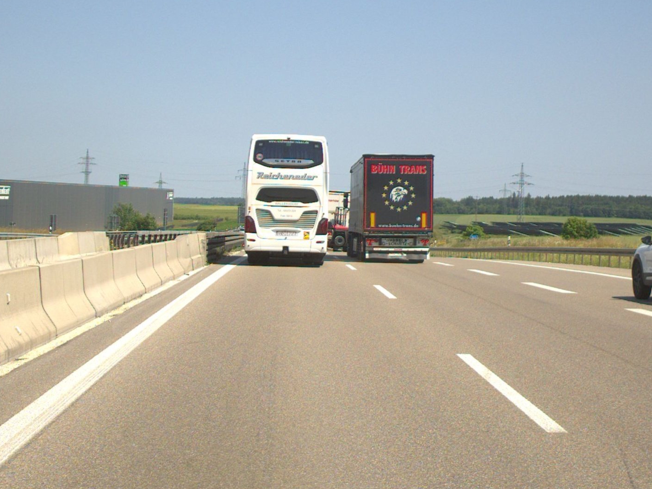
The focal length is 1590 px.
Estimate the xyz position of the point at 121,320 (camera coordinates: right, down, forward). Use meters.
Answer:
(-2.78, 1.03, 21.64)

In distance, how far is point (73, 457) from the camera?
9731 mm

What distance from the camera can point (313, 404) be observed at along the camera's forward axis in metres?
12.6

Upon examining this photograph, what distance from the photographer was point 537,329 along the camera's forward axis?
2087 centimetres

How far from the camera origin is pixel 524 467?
955 centimetres

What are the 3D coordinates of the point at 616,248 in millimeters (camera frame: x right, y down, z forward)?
(11873, 162, 64885)

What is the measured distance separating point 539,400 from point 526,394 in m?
0.51

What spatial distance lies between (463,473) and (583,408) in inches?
137

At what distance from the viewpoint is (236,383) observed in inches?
552

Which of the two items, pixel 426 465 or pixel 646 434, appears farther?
pixel 646 434

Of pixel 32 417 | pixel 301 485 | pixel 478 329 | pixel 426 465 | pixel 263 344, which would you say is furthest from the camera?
pixel 478 329

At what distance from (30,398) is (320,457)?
3677 mm

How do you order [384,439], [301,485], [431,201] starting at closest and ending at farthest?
[301,485], [384,439], [431,201]

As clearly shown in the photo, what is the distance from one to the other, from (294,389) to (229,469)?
4310 millimetres

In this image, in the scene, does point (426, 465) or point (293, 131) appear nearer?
point (426, 465)

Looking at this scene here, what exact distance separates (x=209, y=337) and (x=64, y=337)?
1.73 meters

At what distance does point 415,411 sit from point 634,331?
30.2 ft

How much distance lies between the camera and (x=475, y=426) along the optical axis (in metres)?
11.4

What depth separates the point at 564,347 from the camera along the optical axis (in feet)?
59.8

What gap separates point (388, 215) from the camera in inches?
2238

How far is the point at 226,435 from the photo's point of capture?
10.8 metres

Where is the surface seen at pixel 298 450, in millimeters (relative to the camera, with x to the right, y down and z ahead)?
(-179, 1309, 10133)

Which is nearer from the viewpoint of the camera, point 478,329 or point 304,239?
point 478,329
